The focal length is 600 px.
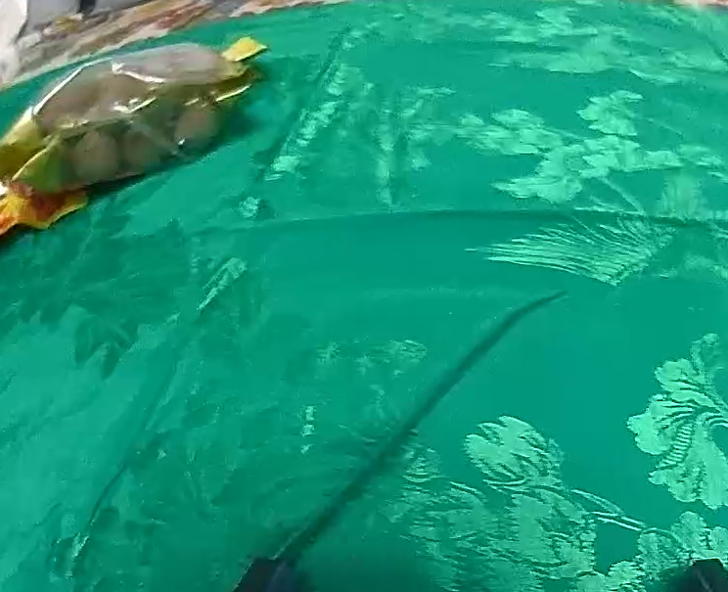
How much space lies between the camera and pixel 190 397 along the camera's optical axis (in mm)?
162

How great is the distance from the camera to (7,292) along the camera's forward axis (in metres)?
0.228

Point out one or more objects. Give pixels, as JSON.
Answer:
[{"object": "clear bag", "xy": [137, 112]}]

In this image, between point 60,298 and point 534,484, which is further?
point 60,298

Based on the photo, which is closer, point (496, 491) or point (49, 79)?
point (496, 491)

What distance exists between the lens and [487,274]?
17.9 centimetres

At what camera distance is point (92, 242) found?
23.9cm

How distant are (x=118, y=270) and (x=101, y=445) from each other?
0.272ft

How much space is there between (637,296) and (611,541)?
3.14 inches

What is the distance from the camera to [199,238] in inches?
8.73

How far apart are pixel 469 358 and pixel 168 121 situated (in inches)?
7.19

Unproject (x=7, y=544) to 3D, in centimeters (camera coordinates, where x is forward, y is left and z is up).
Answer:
(13.5, 10.2, -6.1)

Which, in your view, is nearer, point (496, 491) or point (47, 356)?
point (496, 491)

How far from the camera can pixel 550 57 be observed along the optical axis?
1.053ft

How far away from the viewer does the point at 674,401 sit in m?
0.134

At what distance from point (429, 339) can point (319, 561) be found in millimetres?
68

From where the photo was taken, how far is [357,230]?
20.7cm

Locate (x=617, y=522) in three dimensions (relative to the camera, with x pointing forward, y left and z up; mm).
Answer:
(113, -54, -48)
